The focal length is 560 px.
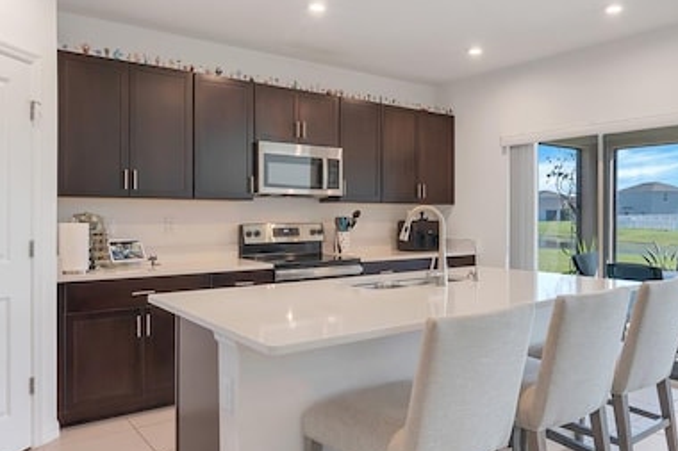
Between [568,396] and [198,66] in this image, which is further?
[198,66]

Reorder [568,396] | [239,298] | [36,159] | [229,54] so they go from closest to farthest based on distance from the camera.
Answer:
[568,396], [239,298], [36,159], [229,54]

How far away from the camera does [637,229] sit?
4.70 m

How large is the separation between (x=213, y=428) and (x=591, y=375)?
54.2 inches

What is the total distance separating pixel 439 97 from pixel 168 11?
2.81 meters

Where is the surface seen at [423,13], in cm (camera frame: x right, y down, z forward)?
(56, -138, 363)

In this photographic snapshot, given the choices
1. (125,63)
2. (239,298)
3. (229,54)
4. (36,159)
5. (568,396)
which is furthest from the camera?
(229,54)

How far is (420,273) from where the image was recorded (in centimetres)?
300

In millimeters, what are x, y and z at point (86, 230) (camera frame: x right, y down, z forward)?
(-1459, 32, 3557)

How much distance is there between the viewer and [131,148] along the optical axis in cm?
388

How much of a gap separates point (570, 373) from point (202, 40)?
3658 millimetres

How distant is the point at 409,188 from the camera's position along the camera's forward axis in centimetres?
520

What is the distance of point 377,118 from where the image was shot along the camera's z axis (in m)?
4.99

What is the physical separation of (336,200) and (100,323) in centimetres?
210

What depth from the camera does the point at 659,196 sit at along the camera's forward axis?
4590mm

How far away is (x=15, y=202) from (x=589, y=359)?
9.13 ft

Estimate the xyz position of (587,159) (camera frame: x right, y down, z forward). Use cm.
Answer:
(217, -57, 466)

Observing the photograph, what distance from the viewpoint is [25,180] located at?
10.2ft

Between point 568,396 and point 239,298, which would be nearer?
point 568,396

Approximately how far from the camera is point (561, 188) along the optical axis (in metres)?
4.84

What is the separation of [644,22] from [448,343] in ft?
10.6

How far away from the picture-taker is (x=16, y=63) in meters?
3.07

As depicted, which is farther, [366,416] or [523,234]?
[523,234]
